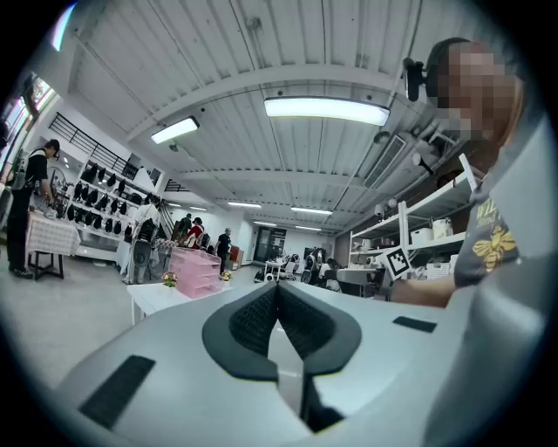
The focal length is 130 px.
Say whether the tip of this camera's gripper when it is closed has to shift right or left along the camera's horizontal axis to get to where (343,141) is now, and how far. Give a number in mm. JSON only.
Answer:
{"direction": "right", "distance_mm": 961}

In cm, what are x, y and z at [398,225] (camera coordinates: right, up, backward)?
(190.0, -7.8, -167.5)

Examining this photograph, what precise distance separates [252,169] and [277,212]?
2.377 m

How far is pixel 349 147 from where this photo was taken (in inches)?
70.11

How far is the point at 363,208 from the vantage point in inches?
146.27

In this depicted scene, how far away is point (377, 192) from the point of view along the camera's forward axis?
2.697m

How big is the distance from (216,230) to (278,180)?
147.84 inches

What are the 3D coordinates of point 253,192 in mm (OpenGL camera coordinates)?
(-830, 925, -4195)

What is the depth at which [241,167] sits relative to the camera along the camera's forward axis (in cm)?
287.3

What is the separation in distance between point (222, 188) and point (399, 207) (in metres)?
4.559

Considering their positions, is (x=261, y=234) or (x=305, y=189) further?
(x=261, y=234)

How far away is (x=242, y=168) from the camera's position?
2897 millimetres

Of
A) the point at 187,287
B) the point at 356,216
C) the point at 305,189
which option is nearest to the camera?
the point at 187,287

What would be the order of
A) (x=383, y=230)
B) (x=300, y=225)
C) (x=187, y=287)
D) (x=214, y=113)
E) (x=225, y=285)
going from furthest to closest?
(x=300, y=225)
(x=383, y=230)
(x=214, y=113)
(x=225, y=285)
(x=187, y=287)

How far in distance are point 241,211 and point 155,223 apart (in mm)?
3279

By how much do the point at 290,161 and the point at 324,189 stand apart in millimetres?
1269

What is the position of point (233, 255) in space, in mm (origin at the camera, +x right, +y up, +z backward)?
(-1895, -1442, -5225)

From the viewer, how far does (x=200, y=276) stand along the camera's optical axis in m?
0.749

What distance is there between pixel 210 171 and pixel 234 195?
1.506m

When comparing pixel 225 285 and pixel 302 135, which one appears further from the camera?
pixel 302 135

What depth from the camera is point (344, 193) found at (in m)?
3.153

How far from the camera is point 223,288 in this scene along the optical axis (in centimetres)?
104.5

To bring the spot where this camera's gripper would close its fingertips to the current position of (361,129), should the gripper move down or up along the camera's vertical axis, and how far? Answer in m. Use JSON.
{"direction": "up", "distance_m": 1.289}

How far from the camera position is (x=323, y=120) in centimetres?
143.4

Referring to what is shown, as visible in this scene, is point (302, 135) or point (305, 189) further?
point (305, 189)

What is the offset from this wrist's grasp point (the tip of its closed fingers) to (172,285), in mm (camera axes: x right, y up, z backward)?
(-656, -338, -515)

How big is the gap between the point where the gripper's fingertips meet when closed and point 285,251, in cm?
544.2
